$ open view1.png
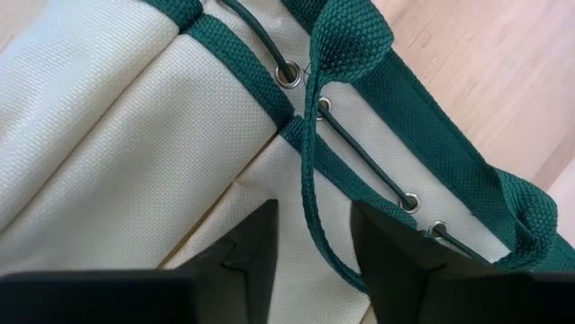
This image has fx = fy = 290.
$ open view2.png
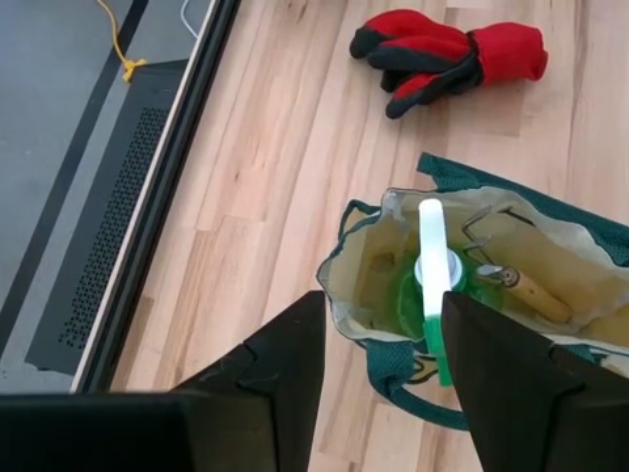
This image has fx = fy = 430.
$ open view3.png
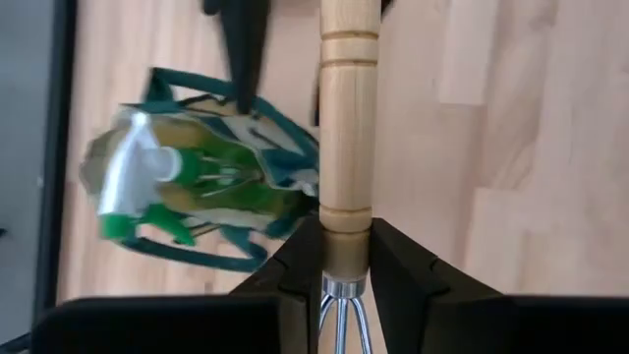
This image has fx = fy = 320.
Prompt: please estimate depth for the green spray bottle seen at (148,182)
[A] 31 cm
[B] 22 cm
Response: B

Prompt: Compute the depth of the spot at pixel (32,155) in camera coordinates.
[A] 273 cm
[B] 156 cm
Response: B

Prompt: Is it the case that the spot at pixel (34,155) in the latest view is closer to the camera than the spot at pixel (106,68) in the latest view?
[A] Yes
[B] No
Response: B

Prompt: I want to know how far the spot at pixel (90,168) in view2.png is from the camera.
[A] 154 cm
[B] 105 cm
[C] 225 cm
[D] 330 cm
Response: A

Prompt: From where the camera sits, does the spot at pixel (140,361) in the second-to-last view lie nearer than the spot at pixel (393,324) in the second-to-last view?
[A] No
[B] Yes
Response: A

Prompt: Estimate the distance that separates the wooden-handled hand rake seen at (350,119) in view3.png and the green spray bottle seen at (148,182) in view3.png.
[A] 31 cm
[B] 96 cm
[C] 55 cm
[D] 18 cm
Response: D

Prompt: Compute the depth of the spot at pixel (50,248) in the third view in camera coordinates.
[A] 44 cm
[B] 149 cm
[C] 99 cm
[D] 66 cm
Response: A

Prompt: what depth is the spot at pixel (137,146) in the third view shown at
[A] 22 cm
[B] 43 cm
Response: A

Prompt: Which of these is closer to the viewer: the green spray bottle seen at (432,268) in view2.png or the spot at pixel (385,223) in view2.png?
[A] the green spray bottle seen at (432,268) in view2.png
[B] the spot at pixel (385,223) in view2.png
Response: A

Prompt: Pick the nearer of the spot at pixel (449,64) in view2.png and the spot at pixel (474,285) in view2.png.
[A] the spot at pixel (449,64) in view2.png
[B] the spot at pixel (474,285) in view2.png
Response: B

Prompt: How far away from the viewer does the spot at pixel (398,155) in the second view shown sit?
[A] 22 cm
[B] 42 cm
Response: B

